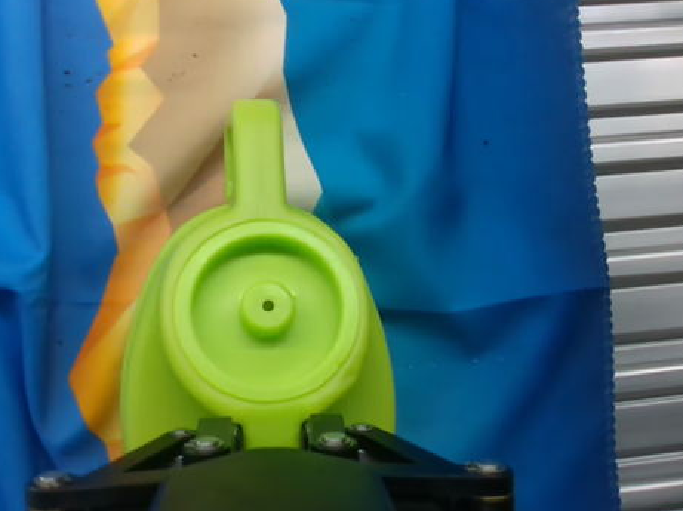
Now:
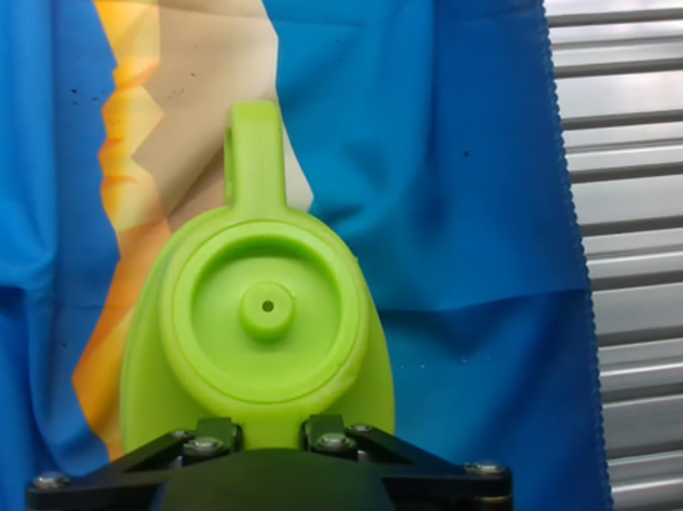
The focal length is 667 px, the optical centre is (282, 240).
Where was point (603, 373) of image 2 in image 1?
[618, 374]
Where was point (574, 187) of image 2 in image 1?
[598, 180]
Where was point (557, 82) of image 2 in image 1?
[586, 66]
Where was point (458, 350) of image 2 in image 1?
[469, 350]
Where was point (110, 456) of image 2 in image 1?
[110, 456]
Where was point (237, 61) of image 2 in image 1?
[242, 40]
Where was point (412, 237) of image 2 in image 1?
[425, 234]
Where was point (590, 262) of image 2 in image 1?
[611, 259]
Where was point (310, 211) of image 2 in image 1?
[317, 206]
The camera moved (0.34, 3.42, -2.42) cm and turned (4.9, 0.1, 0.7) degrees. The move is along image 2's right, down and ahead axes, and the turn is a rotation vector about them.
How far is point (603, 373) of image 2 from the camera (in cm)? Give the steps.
Match in image 1: (618, 374)
Lens distortion: small
With the camera's turn undone = (618, 374) rotated by (-4.9, -0.1, -0.7) degrees = (626, 430)
Parallax in y = 430 − 373 = 57 px
Pixels from centre = 430 − 240 = 190 px
Depth = (focal length × move down − pixels from centre × move ahead) ÷ parallax = (667 × 3.42 − 190 × (-2.42)) ÷ 57 = (2281.14 − (-459.8)) ÷ 57 = 2740.94 ÷ 57 = 48.1 cm
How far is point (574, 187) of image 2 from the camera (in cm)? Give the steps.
Match in image 1: (598, 180)
Lens distortion: small
With the camera's turn undone = (598, 180) rotated by (-4.9, -0.1, -0.7) degrees = (595, 233)
Parallax in y = 233 − 187 = 46 px
Pixels from centre = 233 − 240 = -7 px
Depth = (focal length × move down − pixels from centre × move ahead) ÷ parallax = (667 × 3.42 − (-7) × (-2.42)) ÷ 46 = (2281.14 − 16.94) ÷ 46 = 2264.2 ÷ 46 = 49.2 cm
